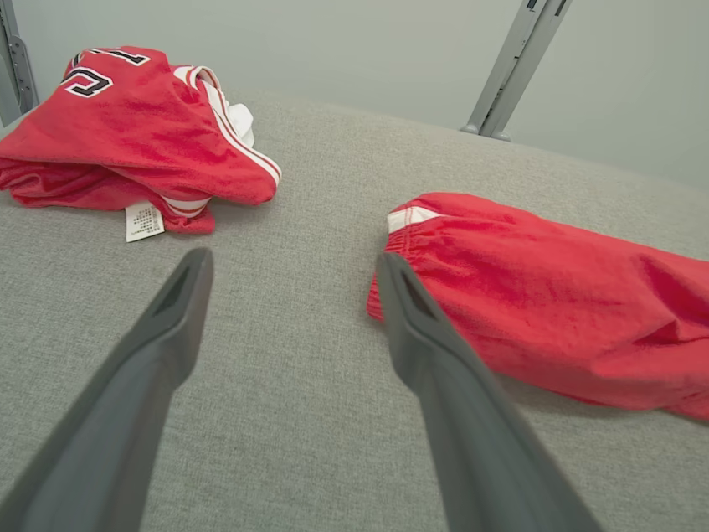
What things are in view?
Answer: Two red garments, gripper fingers, grey surface, metal posts
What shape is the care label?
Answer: The care label is roughly rectangular.
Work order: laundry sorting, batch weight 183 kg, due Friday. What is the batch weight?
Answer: The batch weight is 183 kg.
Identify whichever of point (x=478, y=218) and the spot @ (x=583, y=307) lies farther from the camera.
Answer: point (x=478, y=218)
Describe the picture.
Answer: Two crumpled red garments with white details lie on a grey fabric-like surface, with a gripper's two dark fingers reaching in from the bottom.
